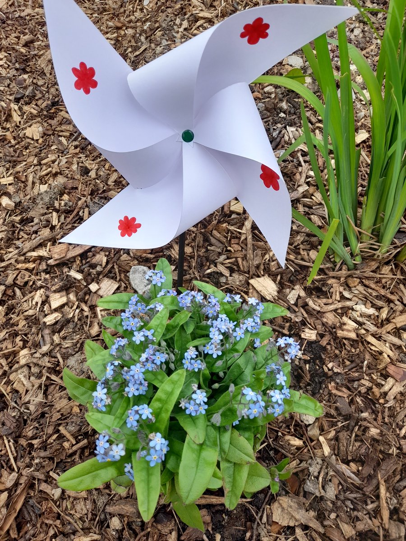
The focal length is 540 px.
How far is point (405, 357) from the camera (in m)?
0.612
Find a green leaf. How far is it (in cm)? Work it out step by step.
Location: (195, 469)
Edge pixels: (188, 503), (201, 443)
Apparent span = √((201 − 188)² + (503 − 443)²) = 61 px
Actual span ≈ 4.6 cm
Depth = focal length × actual span / apparent span = 540 × 4.6 / 61 = 40.7 cm
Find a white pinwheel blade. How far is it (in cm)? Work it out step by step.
Location: (260, 43)
Edge pixels: (196, 78), (354, 8)
Apparent span = √((354 − 196)² + (78 − 8)²) = 173 px
Actual span ≈ 13.8 cm
Depth = focal length × actual span / apparent span = 540 × 13.8 / 173 = 43.1 cm
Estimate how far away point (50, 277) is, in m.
0.696
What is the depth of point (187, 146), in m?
0.495
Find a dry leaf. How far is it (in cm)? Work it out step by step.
Location: (292, 514)
Edge pixels: (272, 504), (324, 528)
Apparent span = √((324 − 272)² + (528 − 504)²) = 57 px
Actual span ≈ 5.5 cm
Depth = focal length × actual span / apparent span = 540 × 5.5 / 57 = 52.1 cm
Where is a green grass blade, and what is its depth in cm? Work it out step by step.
Location: (323, 249)
Edge pixels: (308, 285), (336, 218)
Apparent span = √((336 − 308)² + (285 − 218)²) = 73 px
Actual span ≈ 7.1 cm
Depth = focal length × actual span / apparent span = 540 × 7.1 / 73 = 52.5 cm
